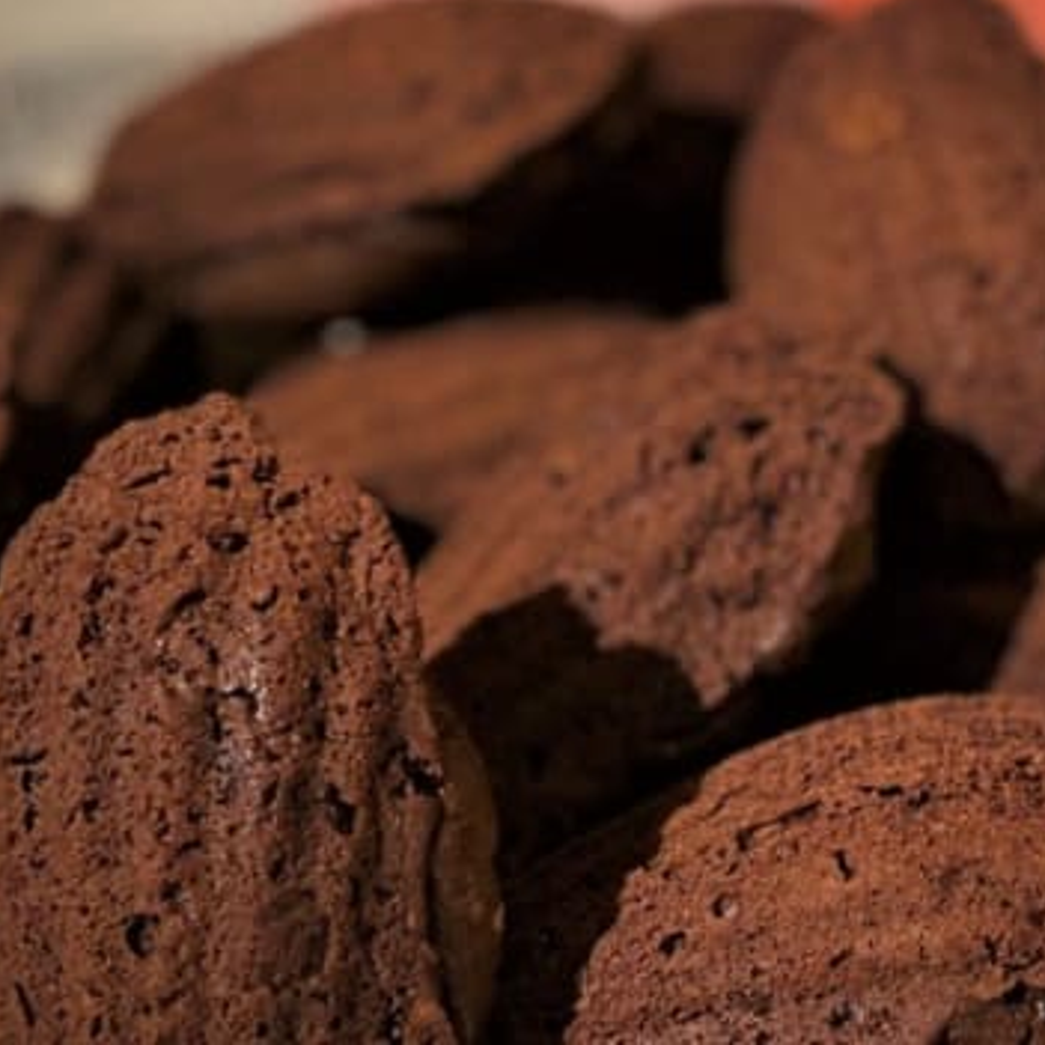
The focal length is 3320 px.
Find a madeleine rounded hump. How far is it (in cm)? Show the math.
Position in the image: (349, 141)
Endpoints: (99, 242), (629, 34)
Apparent span = √((629 − 99)² + (242 − 34)²) = 569 px
Real span ≈ 7.8 cm
Depth = focal length × real span ÷ apparent span = 3320 × 7.8 ÷ 569 = 45.5 cm
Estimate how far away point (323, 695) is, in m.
0.37
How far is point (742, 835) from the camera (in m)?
0.39
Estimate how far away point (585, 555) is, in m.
0.41
